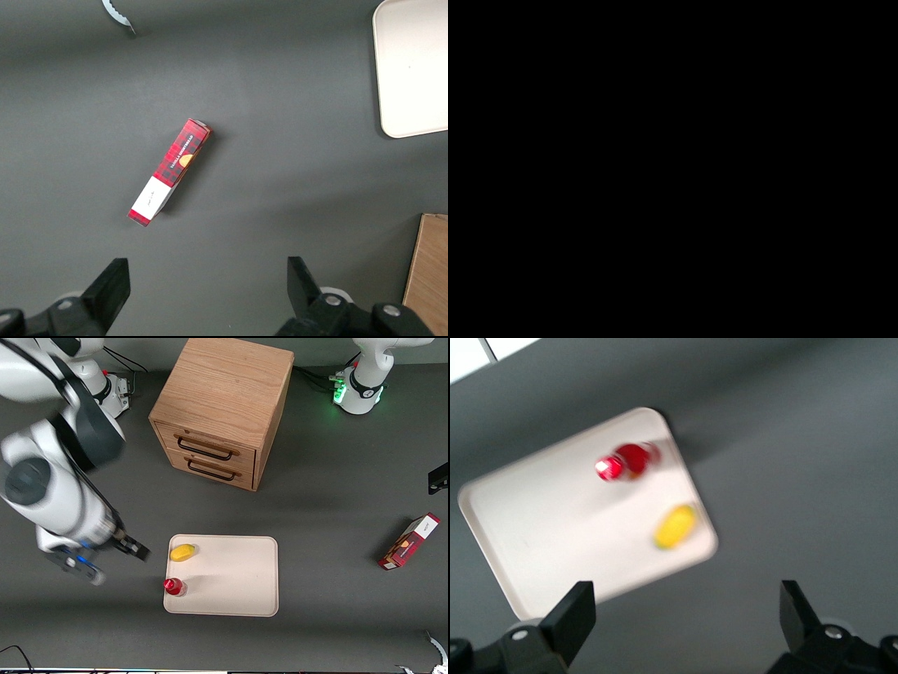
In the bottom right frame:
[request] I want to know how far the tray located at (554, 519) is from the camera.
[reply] 20.5 inches.
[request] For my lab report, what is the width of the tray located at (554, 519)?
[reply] 14.8 inches.
